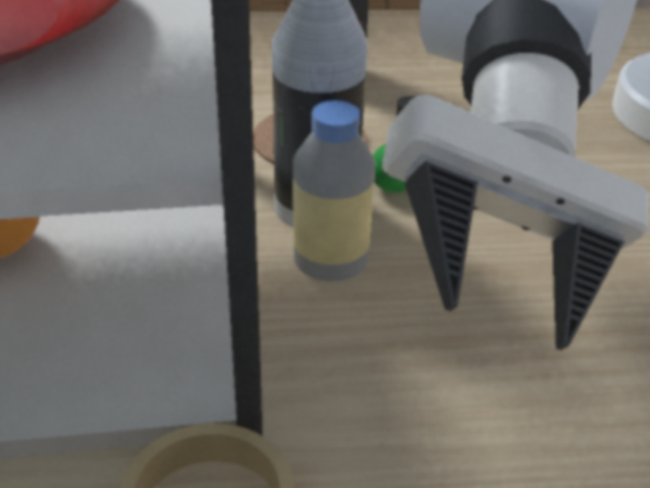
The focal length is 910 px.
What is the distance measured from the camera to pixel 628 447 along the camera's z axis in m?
0.530

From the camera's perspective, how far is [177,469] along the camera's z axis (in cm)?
50.8

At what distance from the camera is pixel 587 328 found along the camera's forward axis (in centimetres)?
61.0

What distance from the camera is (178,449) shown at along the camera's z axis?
49.9 cm

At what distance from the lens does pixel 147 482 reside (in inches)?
19.26

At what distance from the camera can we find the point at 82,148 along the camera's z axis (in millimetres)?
433

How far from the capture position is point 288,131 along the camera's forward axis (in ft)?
2.098

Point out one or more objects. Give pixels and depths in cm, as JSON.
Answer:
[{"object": "bottle", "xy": [313, 62], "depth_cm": 60.1}]
